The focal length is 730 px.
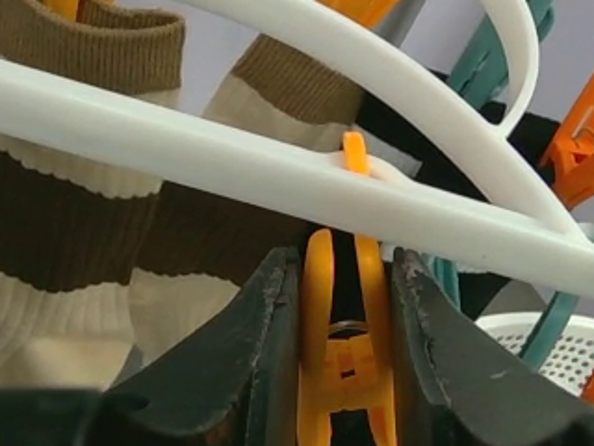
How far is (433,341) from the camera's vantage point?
0.315 ft

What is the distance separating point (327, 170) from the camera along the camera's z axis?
11.5cm

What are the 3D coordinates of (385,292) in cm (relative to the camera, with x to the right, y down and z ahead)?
(1.5, 1.2, 12.3)

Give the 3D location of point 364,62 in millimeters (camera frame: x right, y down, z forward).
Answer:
(13, -31, 136)

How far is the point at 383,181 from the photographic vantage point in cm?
11.7

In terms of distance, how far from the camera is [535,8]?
0.20 metres

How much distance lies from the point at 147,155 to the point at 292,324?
0.110ft

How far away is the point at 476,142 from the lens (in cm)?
13.2

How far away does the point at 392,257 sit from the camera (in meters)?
0.13

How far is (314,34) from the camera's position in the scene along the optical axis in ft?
0.45

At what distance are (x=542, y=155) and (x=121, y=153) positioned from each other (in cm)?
15.7

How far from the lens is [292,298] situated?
12.0 cm

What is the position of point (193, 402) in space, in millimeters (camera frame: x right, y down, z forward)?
(-11, 18, 77)

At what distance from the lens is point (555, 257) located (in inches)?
4.81
